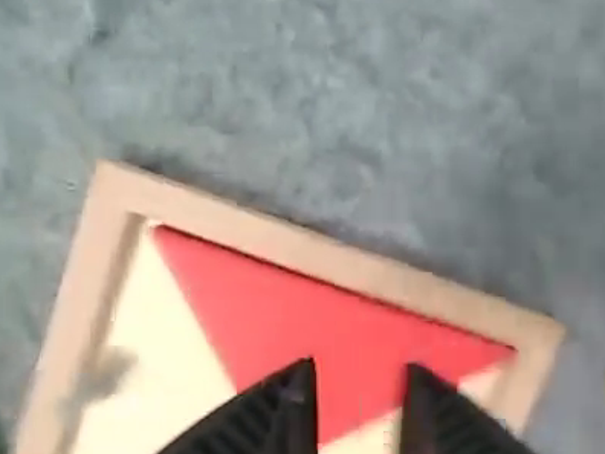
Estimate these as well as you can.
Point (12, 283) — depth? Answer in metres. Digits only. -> 0.183
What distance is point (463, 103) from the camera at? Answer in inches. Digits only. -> 6.7
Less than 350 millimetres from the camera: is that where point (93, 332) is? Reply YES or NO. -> YES
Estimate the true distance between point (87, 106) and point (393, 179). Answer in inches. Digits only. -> 3.0
